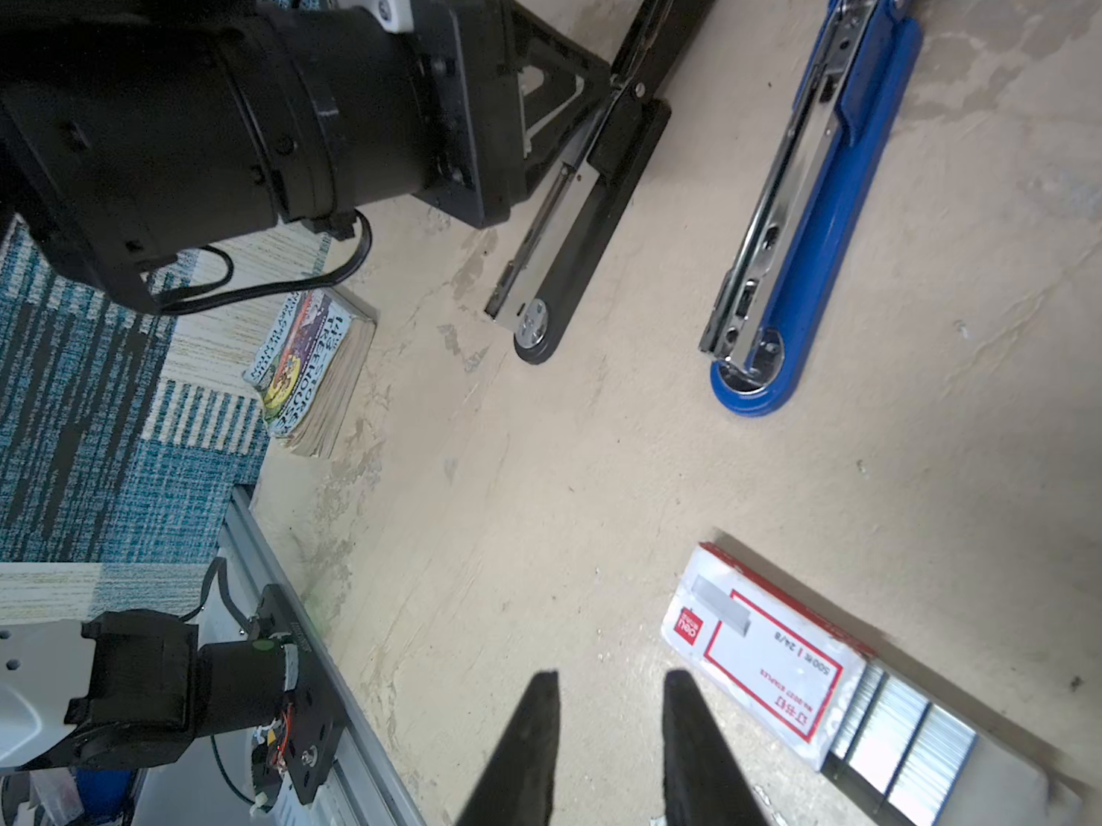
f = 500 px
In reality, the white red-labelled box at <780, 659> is 1.6in wide.
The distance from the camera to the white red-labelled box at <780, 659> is 6.8in.
